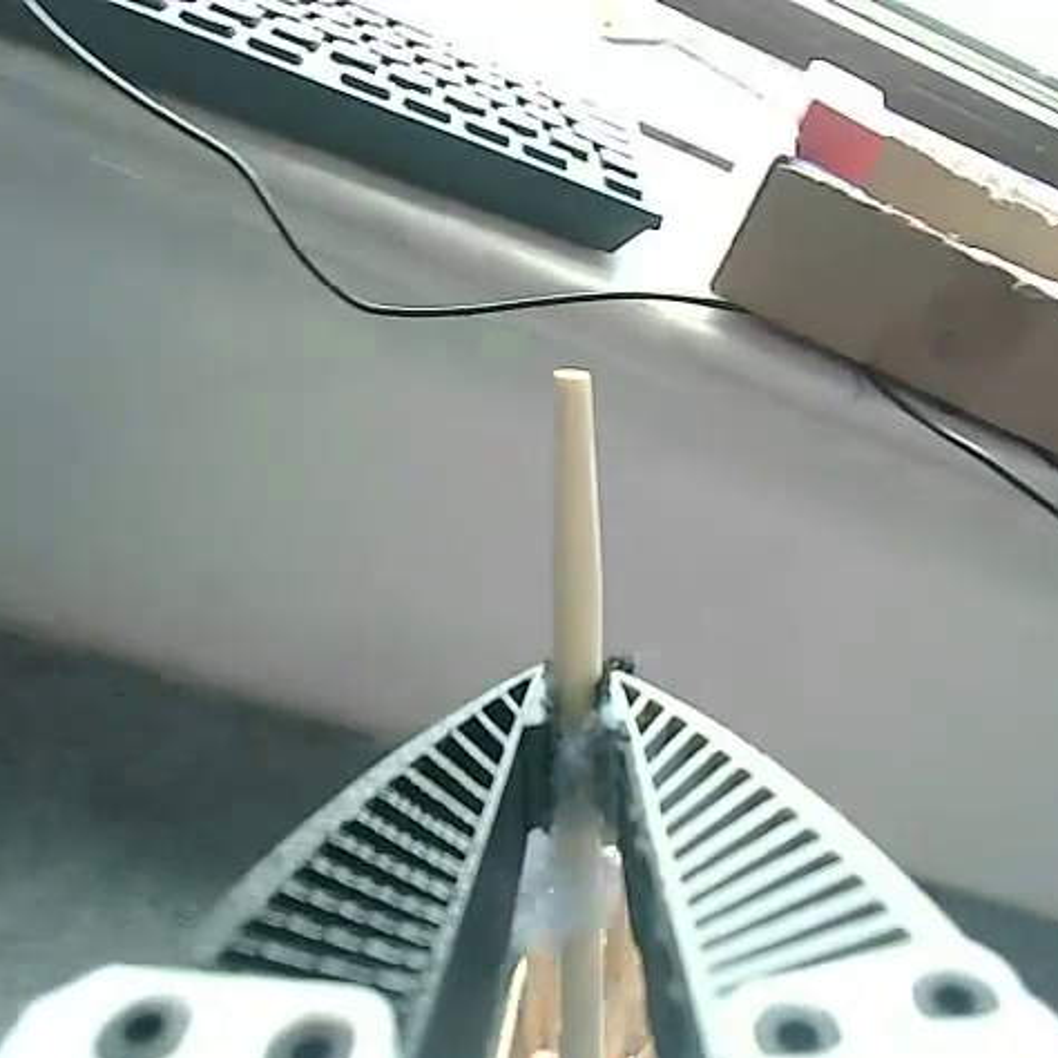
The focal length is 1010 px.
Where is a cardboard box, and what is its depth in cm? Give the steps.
Location: (963, 311)
Edges: (947, 405), (1013, 274)
Size in pixels = sqrt((1013 - 947)**2 + (405 - 274)**2) = 147 px
Real size ~ 5.1 cm
Depth = focal length * real size / size in pixels = 1010 * 5.1 / 147 = 35.0 cm
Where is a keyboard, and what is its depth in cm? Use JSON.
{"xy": [380, 90], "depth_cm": 32.1}
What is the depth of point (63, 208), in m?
0.355
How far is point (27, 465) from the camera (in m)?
0.420
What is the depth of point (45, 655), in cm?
47.9
